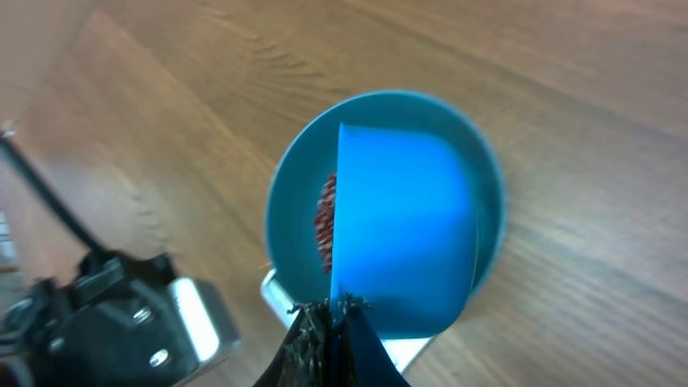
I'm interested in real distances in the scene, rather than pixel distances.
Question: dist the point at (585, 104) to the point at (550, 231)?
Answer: It's about 11.0 cm.

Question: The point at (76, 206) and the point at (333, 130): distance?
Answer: About 52.0 cm apart.

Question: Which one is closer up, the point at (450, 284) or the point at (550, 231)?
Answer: Looks like the point at (450, 284).

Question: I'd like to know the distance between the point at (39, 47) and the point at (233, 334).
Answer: ~88.5 cm

